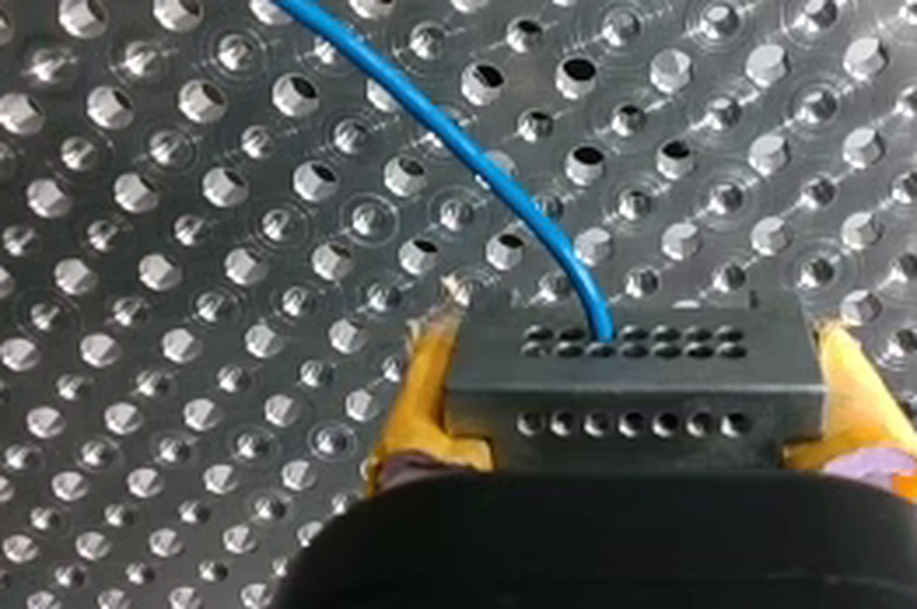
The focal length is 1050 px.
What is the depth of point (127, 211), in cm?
23.8
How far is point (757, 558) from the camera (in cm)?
7.7
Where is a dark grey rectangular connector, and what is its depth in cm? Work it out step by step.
Position in the image: (680, 397)
Endpoints: (449, 385), (824, 385)
Span in the image = 824 - 449 = 375 px
True span: about 4.0 cm
Depth = focal length * true span / span in the image = 1050 * 4.0 / 375 = 11.2 cm
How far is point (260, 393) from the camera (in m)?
0.259
